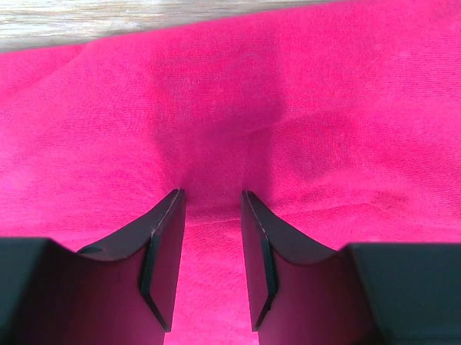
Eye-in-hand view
Q: Tell me the sideways offset of the red cloth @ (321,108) relative to the end effector.
A: 4.9 cm right
Q: if the hand moves 0.97 cm straight ahead, does it still fall short of the red cloth
Answer yes or no.
A: yes
